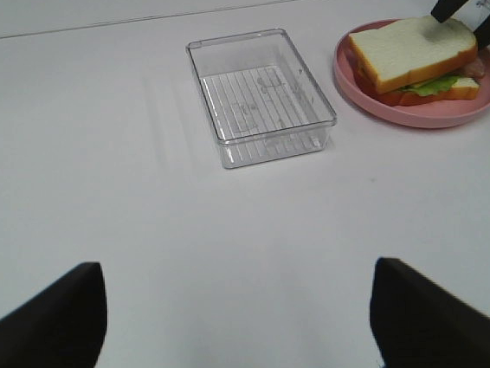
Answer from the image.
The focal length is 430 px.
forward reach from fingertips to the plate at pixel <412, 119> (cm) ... 38
